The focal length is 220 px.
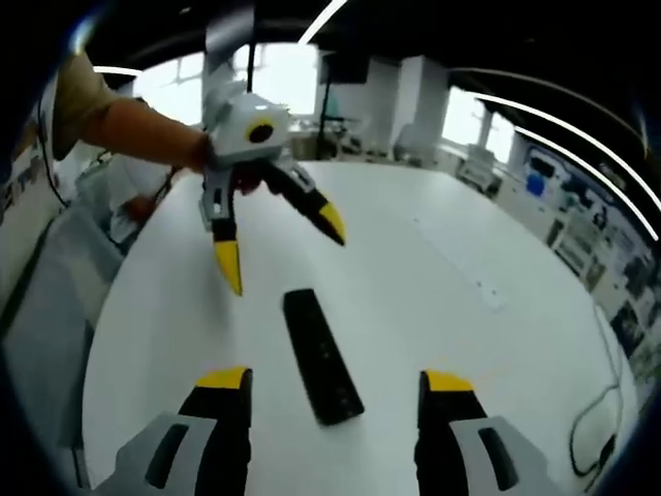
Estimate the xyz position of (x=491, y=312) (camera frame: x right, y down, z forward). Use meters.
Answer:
(0.243, 0.073, 0.265)

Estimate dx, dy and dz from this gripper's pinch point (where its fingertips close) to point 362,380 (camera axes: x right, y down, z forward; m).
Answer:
(0.017, 0.055, 0.059)

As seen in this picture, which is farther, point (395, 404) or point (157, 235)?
point (157, 235)

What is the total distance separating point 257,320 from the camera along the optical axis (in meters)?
0.227

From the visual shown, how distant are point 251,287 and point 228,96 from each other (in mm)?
221

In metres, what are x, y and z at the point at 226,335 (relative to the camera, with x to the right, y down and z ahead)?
(-0.113, 0.076, 0.207)

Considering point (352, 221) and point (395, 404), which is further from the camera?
point (352, 221)

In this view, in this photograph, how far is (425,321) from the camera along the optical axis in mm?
248

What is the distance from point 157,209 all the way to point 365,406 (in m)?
0.590

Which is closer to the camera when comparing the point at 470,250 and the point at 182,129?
the point at 182,129

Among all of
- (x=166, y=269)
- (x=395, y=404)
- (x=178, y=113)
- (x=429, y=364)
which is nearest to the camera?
(x=395, y=404)

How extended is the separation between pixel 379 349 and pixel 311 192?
0.182m

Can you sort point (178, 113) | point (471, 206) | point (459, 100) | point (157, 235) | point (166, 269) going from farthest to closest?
point (459, 100)
point (178, 113)
point (471, 206)
point (157, 235)
point (166, 269)

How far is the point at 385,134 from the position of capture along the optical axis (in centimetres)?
335.6

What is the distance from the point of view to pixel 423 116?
2.882 metres

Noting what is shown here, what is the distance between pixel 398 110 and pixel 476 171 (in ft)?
6.235

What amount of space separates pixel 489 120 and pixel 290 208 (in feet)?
16.006

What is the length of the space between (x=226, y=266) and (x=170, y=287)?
0.152 m

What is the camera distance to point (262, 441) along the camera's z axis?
0.131 m

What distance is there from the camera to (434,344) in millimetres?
222

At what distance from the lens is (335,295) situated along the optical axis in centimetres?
26.9

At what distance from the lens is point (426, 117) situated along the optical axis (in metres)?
2.895

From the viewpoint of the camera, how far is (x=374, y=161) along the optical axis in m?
2.069

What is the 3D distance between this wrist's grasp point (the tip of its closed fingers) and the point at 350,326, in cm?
10.9

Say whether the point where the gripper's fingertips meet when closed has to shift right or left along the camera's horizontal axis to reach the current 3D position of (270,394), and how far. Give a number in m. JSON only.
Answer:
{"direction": "left", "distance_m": 0.068}

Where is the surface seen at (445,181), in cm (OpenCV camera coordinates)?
(50.0, -36.9, 82.4)

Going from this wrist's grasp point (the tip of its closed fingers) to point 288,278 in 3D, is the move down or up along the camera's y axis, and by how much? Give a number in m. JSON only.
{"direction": "up", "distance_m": 0.037}
